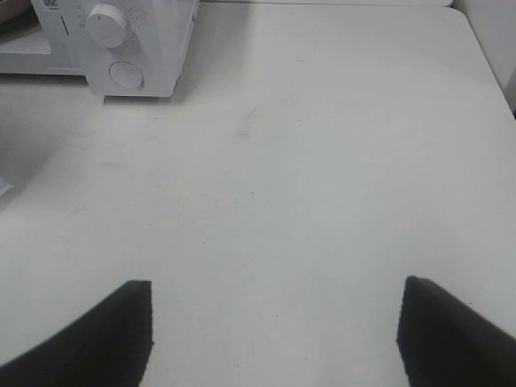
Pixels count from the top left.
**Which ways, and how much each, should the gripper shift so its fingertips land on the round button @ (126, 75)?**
left by 15.6 cm, then up by 2.2 cm, then forward by 40.7 cm

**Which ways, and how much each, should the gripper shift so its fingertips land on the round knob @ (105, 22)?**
left by 15.4 cm, then up by 7.4 cm, then forward by 35.6 cm

